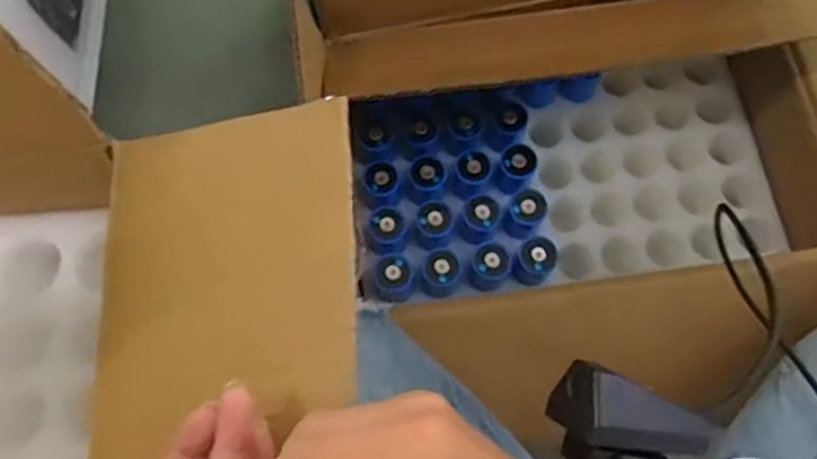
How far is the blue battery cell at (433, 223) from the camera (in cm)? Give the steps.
Edge pixels: (432, 202), (432, 249)
True span ≈ 4.9 cm
Span in the image = 249 - 202 = 47 px
Focal length ≈ 720 px
Depth = focal length * true span / span in the image = 720 * 4.9 / 47 = 75.1 cm
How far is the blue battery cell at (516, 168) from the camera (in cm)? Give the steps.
Edge pixels: (516, 145), (516, 192)
True span ≈ 5.1 cm
Span in the image = 192 - 145 = 47 px
Depth = focal length * true span / span in the image = 720 * 5.1 / 47 = 78.1 cm
